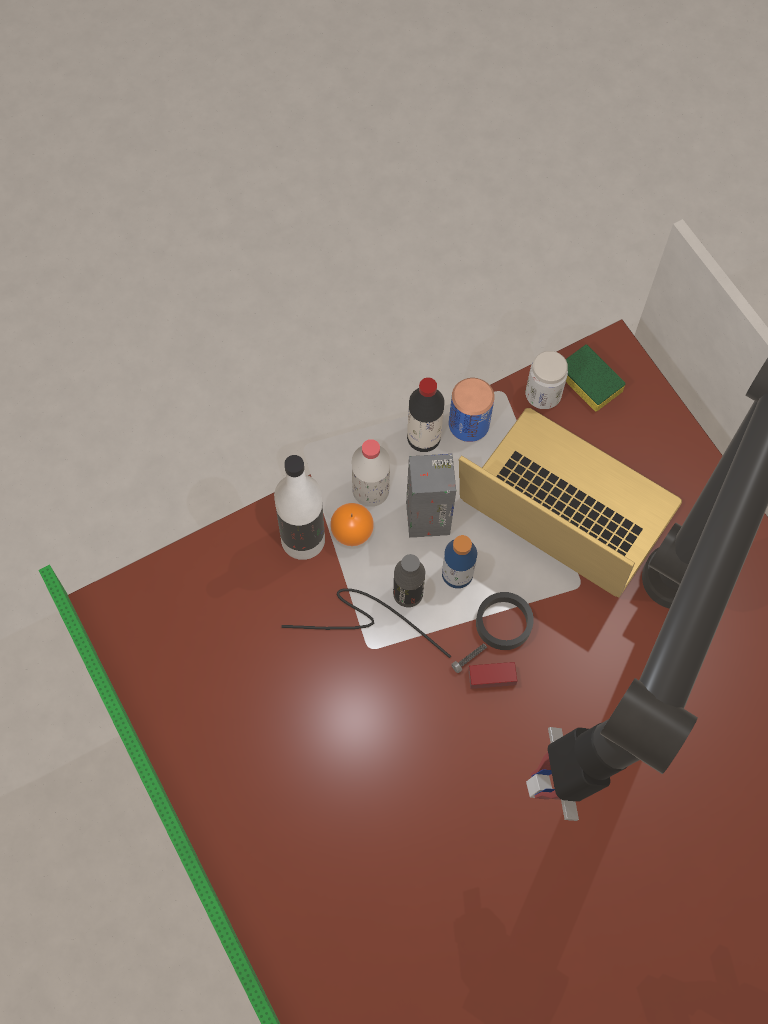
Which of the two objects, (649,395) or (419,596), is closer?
(419,596)

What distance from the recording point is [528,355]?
11.506 feet

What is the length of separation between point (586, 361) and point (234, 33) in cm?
207.5

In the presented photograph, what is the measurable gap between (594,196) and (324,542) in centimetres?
183.7

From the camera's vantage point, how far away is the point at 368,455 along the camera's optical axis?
2181 millimetres

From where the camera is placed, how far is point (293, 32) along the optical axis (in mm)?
3944

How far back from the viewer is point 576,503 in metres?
2.32

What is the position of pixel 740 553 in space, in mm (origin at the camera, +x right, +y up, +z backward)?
(464, -54, -1729)

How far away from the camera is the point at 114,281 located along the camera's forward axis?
358.7 centimetres

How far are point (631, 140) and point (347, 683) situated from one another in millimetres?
2226

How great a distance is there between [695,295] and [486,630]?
69.7 centimetres

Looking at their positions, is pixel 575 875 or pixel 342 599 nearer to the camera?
pixel 575 875

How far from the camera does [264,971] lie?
2.02 metres

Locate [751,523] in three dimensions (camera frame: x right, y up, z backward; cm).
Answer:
(48.2, -1.5, -174.1)

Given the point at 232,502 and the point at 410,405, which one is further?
the point at 232,502

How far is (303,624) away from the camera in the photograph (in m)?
2.24

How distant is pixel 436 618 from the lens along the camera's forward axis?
2245 mm
